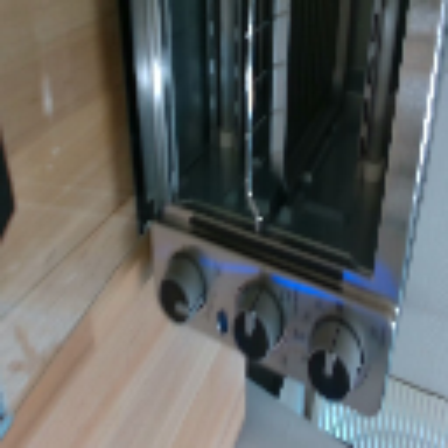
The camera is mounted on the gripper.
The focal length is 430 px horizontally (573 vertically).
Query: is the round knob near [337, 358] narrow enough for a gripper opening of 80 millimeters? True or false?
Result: True
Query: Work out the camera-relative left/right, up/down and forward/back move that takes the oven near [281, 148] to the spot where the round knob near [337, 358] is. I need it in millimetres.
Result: Right: 29 millimeters, down: 112 millimeters, back: 57 millimeters
